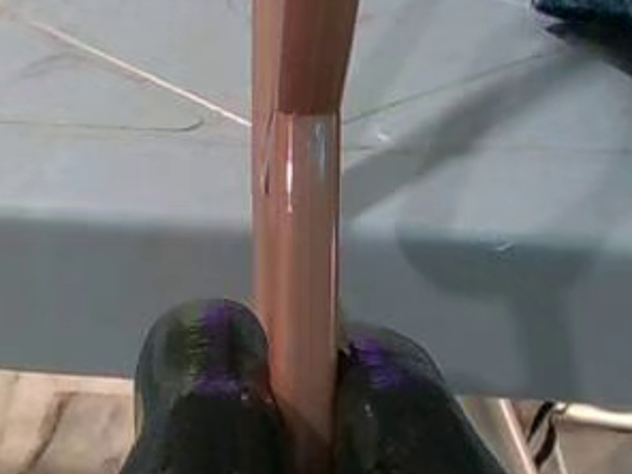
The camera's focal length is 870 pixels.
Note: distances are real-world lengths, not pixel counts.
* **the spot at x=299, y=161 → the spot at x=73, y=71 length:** 14 cm.
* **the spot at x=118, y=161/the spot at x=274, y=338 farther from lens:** The spot at x=118, y=161.
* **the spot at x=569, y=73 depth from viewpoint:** 21 cm.
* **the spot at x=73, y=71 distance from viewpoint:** 21 cm.
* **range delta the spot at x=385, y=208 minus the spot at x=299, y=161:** 8 cm.
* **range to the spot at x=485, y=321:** 17 cm.
